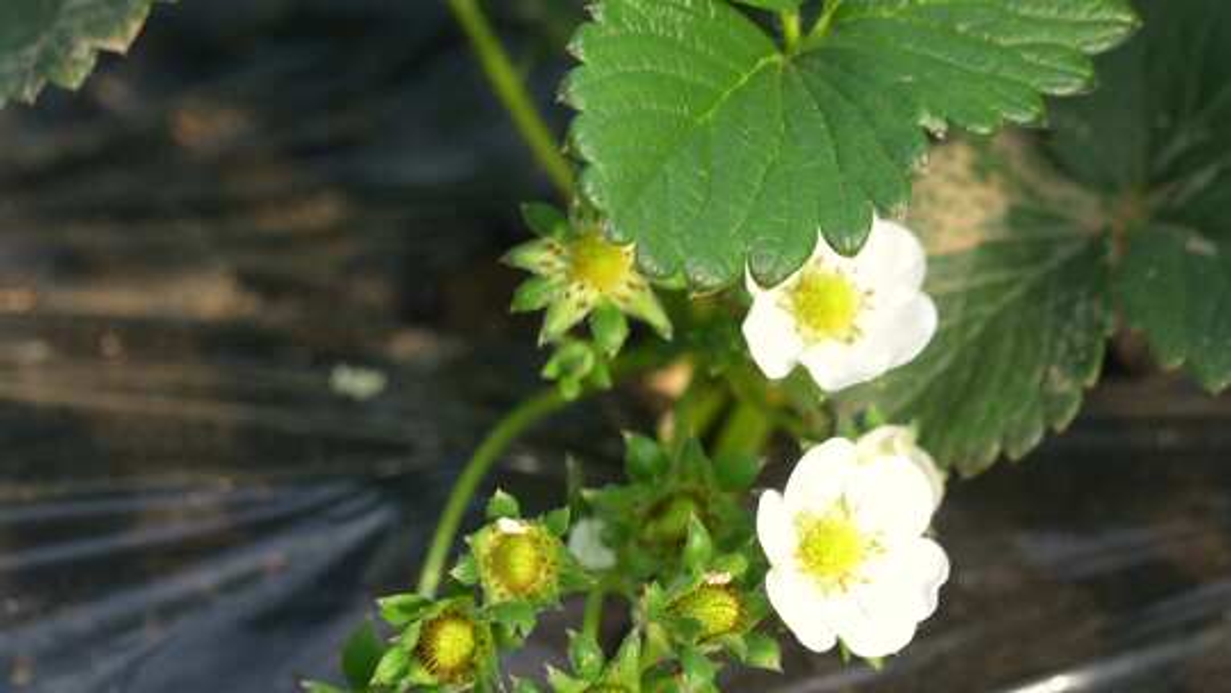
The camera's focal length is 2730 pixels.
Q: How wide is the flower bud near (x=518, y=561), for grasping purposes? I need it in centimeters. Just the number.
A: 1.1
Q: Whats the length of the green flower bud cluster near (x=582, y=295)
I need it in centimeters. Just the number.
A: 2.5
Q: Let me know the depth of the white strawberry flower near (x=851, y=550). I need it in centimeters. Just the number.
A: 34.8
Q: need width of the green stem near (x=493, y=454)
I need it in centimeters. Just the number.
A: 0.3
Q: Can you tell me which is farther away, the flower bud near (x=518, y=561) or the green stem near (x=493, y=454)?
A: green stem
Q: How wide must the gripper open to fit around the white strawberry flower near (x=851, y=550)? I need it in centimeters. Just the number.
A: 2.8
